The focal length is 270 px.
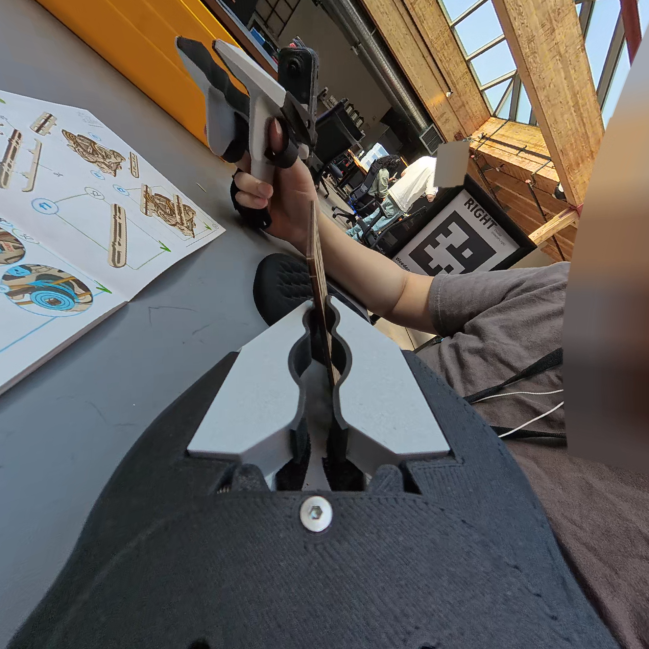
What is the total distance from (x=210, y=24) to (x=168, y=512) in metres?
0.639

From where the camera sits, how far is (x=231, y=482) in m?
0.060

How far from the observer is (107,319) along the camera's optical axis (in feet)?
0.469

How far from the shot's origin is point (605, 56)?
387.2cm

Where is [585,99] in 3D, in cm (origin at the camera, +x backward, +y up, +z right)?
(-353.8, 292.3, 339.3)

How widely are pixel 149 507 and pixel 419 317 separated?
1.410 ft

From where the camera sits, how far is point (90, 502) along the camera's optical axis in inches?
3.94

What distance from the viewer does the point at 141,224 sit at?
0.619 ft

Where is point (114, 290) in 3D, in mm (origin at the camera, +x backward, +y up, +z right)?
(-152, 19, -117)

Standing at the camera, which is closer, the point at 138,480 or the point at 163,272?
the point at 138,480

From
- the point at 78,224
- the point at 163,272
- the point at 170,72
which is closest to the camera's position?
the point at 78,224

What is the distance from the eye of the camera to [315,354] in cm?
25.7

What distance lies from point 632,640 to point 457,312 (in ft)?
1.072

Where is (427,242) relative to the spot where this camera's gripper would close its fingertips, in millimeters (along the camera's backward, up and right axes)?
(-570, 204, 274)

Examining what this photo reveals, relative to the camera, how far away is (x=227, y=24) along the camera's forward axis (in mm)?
1116

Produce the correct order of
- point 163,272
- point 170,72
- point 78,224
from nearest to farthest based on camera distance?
point 78,224 < point 163,272 < point 170,72

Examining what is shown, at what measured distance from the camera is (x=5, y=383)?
3.90 inches

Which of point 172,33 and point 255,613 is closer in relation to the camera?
point 255,613

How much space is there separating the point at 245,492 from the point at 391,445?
3.4cm

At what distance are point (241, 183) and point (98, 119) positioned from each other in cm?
12.3

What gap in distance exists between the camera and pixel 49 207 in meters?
0.149

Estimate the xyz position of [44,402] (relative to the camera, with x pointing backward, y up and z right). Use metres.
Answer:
(-0.107, -0.031, -0.110)

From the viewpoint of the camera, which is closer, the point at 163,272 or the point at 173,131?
the point at 163,272

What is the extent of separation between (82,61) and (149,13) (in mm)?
84

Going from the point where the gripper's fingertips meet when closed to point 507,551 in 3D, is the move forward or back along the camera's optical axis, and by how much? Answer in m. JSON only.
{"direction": "back", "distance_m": 0.104}

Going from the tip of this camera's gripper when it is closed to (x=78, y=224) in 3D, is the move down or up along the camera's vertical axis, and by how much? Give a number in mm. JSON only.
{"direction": "up", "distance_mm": 42}

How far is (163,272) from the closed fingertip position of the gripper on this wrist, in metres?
0.119
